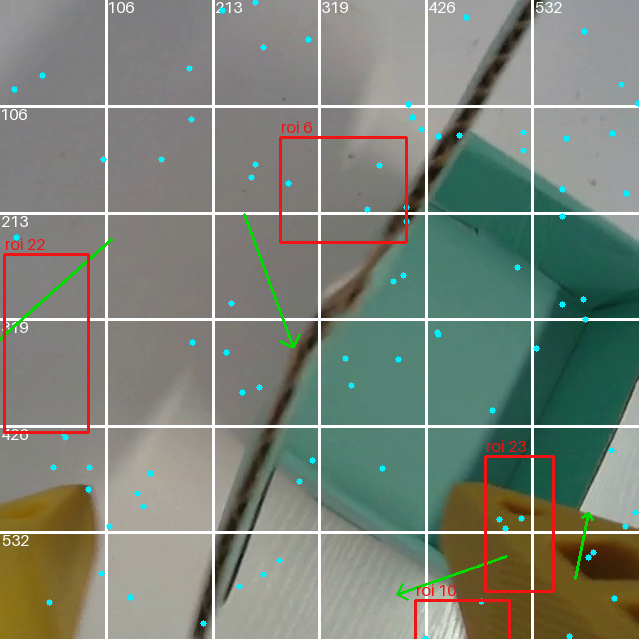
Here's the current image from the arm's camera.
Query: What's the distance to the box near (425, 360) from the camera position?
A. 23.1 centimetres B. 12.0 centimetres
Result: A.
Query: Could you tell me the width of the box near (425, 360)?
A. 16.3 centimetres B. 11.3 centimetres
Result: B.
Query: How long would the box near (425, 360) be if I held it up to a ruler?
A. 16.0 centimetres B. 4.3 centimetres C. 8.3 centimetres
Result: A.
